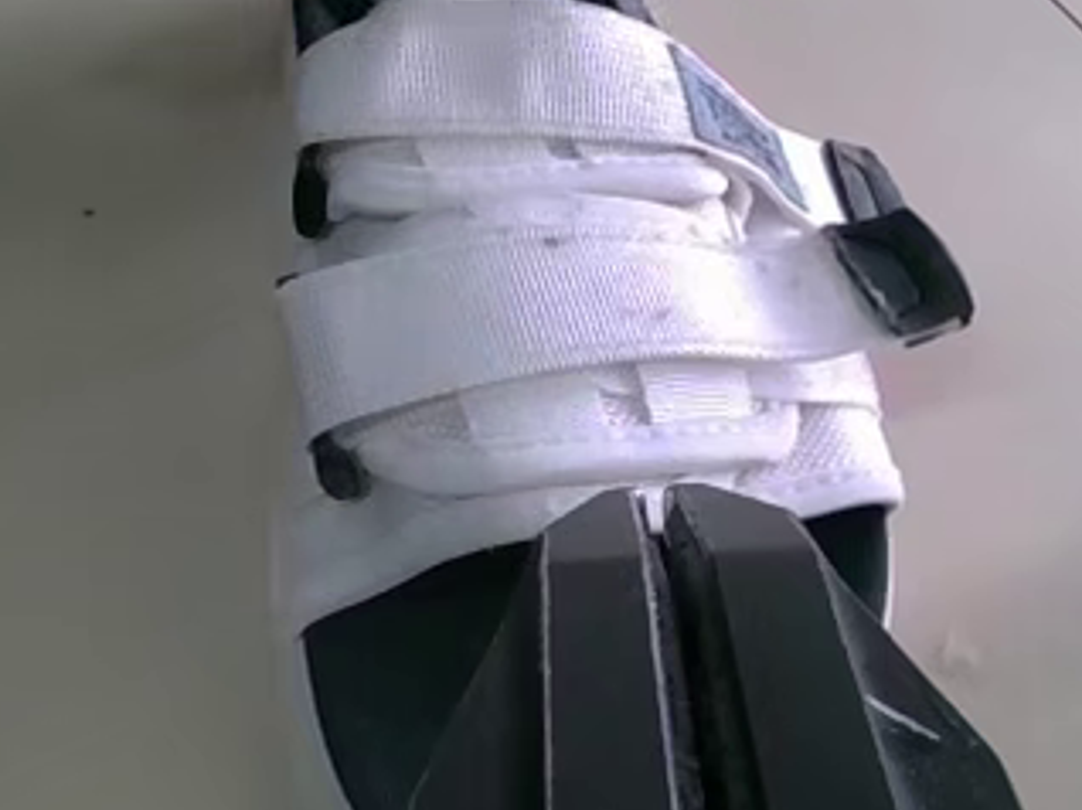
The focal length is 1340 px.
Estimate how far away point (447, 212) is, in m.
0.204
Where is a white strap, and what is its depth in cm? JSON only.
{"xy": [423, 325], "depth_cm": 19.2}
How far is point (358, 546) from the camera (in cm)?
18.5
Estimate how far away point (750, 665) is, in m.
0.069
